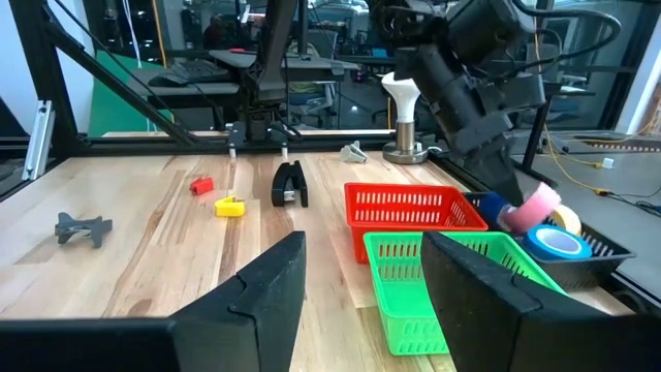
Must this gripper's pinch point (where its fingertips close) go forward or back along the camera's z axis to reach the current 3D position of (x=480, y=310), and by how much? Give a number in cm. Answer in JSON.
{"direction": "back", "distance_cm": 3.8}

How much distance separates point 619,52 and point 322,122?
10.455 ft

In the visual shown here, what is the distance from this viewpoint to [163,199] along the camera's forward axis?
511 millimetres

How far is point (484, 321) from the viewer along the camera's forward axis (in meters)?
0.070

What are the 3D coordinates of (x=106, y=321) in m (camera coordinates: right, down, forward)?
(-0.025, 0.015, 0.036)

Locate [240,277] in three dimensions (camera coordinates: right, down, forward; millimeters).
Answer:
(-21, 20, 74)

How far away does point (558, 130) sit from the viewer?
4.030 m

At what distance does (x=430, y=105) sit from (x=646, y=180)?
3.888 m

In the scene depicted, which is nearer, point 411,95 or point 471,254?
point 471,254

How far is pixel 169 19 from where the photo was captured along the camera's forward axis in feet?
9.040

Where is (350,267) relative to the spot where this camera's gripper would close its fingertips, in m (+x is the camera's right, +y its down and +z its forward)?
(0.007, 0.073, 0.273)

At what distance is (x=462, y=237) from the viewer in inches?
13.56

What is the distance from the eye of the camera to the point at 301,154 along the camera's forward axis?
28.95 inches

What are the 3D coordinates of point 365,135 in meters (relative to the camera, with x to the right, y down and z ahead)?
(0.072, -0.124, 0.821)

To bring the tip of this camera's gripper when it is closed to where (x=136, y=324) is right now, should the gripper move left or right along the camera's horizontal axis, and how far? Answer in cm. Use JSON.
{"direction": "left", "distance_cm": 3.2}

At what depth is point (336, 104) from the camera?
3.431 metres

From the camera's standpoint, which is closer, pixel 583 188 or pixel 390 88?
pixel 390 88

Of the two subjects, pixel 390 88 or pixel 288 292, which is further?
pixel 390 88

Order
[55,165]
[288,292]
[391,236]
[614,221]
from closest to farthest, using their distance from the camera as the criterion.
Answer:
[288,292] < [391,236] < [55,165] < [614,221]

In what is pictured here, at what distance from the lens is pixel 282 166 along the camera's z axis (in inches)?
22.96

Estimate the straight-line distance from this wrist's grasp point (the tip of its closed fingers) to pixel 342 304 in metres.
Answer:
0.239

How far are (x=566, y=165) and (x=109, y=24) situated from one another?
432.7cm

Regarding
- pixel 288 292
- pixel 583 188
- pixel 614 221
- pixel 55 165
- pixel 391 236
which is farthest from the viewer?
pixel 583 188

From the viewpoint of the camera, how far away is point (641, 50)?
3379 millimetres

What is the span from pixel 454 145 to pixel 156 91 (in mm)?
995

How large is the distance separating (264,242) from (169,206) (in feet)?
0.583

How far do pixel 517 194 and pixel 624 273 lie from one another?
14.1 centimetres
